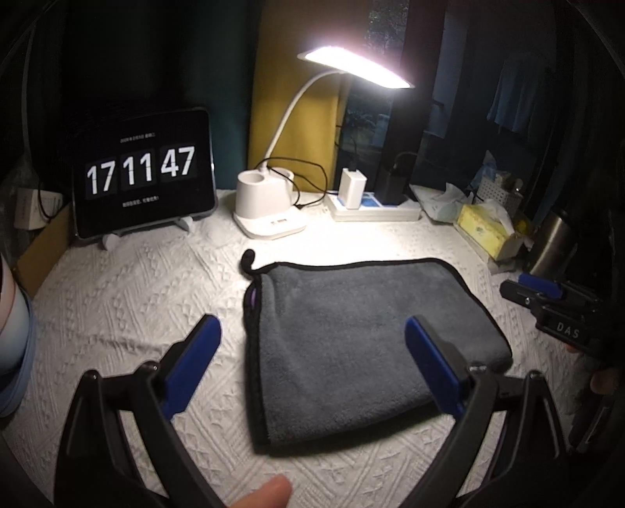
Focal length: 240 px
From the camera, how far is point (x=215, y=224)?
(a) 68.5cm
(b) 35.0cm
b
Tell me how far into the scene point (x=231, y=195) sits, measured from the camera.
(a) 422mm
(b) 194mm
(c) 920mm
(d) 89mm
a
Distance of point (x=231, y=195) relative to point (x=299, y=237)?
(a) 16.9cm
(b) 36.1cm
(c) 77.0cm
a
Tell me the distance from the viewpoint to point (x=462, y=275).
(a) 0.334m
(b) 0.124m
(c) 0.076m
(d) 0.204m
a
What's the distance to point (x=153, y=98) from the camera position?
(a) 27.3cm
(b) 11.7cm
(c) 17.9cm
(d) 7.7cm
a
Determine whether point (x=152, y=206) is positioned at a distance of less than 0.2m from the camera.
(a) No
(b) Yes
a
